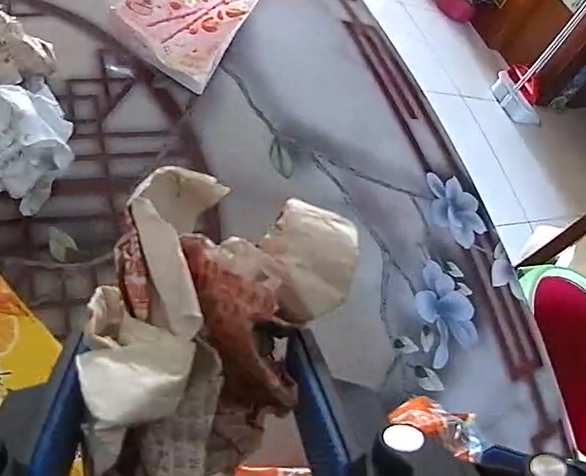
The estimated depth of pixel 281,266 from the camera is 0.112 metres.
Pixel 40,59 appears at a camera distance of 0.257 metres.
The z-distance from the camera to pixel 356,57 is 0.441 metres.
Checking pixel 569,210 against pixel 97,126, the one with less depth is pixel 97,126.
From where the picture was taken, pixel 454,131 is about 1.813 metres away.
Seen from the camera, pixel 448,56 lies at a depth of 2.112 metres.
